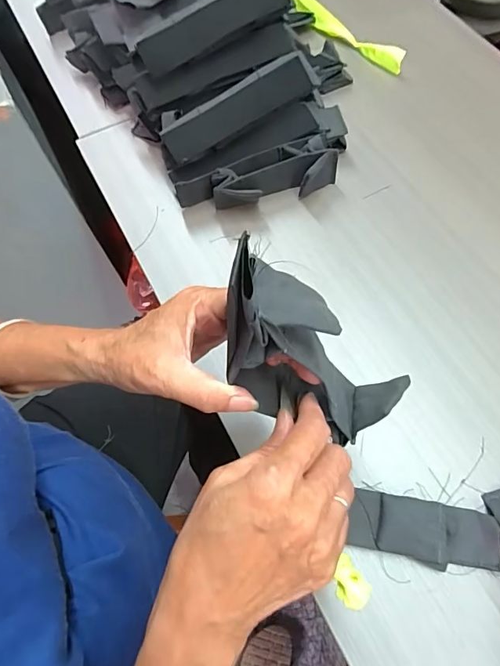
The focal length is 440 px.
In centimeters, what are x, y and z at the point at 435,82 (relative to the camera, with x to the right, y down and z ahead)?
(25.9, -34.7, 60.2)

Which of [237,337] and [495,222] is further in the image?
[495,222]

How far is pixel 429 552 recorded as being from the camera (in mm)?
334

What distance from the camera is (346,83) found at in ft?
1.996

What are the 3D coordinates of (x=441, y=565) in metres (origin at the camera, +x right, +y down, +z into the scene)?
(0.156, 0.189, 0.339)

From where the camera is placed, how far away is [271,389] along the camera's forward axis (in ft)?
0.940

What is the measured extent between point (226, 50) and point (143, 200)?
196 millimetres

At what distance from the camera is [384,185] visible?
526 mm

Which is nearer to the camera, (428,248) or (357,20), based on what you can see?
(428,248)

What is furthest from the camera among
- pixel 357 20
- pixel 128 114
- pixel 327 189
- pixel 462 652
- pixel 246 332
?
pixel 357 20

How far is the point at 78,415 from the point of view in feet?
1.720

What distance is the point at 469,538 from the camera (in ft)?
1.137

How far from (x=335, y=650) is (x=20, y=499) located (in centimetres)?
95.5

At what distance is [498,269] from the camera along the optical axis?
1.522 feet

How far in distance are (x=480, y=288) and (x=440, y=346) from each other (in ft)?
0.276

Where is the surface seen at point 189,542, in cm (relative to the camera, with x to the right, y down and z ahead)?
(-3.0, 10.5, 21.8)

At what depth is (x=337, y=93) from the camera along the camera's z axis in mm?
608

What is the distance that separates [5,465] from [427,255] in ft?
1.437

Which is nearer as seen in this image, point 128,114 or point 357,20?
point 128,114

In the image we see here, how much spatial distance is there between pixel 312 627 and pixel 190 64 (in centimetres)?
105.4

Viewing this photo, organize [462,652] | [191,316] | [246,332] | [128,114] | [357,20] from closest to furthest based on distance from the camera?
[246,332], [191,316], [462,652], [128,114], [357,20]

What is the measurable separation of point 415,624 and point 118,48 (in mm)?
694

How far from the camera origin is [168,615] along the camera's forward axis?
21.1 cm
